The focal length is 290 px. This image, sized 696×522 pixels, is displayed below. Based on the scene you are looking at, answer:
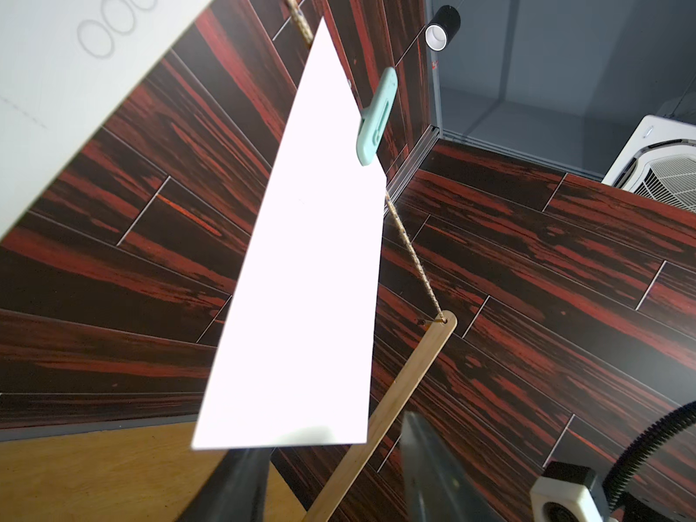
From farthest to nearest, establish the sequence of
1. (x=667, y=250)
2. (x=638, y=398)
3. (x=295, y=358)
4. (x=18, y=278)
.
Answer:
(x=667, y=250)
(x=638, y=398)
(x=18, y=278)
(x=295, y=358)

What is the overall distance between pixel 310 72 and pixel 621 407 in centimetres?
72.9

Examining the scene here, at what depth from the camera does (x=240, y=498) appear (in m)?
0.06

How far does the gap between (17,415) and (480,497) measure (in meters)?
0.58

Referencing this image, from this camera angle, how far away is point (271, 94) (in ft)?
1.40

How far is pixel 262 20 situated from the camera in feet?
1.22

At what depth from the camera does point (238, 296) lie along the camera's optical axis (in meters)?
0.07

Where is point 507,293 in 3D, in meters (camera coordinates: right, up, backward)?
(0.346, -0.068, -0.662)

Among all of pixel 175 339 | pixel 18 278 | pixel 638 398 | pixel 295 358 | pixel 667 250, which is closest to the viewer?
pixel 295 358

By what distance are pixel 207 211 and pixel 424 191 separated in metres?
0.57

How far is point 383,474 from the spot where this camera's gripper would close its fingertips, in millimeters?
652

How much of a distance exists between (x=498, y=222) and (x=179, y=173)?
0.68 m

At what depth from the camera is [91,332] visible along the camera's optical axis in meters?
0.39

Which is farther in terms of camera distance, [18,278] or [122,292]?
[122,292]

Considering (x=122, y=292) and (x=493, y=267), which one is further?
(x=493, y=267)

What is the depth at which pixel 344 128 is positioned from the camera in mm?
143

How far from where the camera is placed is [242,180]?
45.6 cm

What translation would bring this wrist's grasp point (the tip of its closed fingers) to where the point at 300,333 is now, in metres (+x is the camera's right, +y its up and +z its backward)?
(-0.010, 0.029, 0.000)

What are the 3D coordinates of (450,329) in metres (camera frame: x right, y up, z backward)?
(0.140, -0.089, -0.415)

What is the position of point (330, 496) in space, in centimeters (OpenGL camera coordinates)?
(-2.6, -30.3, -39.7)

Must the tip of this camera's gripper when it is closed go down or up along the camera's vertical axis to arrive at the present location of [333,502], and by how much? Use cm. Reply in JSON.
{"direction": "down", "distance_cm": 25.7}

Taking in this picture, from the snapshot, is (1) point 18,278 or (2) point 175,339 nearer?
(1) point 18,278

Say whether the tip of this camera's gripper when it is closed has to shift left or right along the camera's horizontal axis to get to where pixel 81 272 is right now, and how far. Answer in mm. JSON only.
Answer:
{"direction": "left", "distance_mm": 324}

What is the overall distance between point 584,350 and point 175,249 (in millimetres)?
749

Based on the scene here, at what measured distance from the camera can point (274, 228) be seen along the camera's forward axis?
0.267 feet

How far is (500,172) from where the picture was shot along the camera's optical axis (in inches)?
30.00

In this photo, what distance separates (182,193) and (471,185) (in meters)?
0.67
